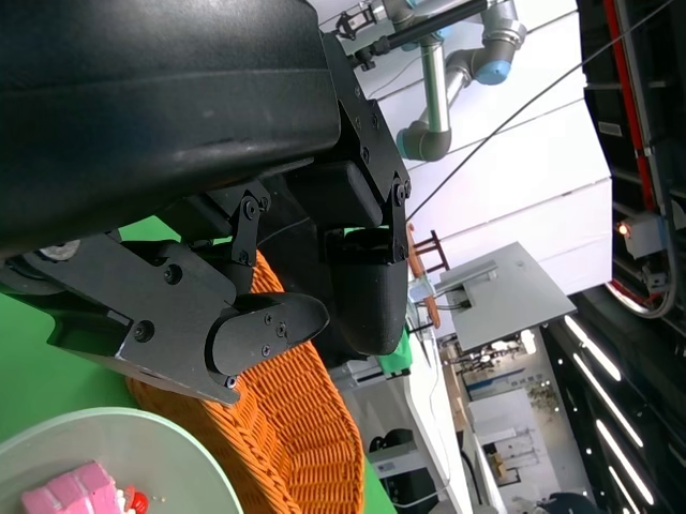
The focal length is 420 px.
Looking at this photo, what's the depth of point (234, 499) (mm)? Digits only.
243
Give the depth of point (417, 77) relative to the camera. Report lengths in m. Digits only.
1.705
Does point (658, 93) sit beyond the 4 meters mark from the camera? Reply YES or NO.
NO
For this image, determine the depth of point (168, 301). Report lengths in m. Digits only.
0.084
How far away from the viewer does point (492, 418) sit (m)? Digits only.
4.590
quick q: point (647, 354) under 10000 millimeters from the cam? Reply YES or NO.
YES
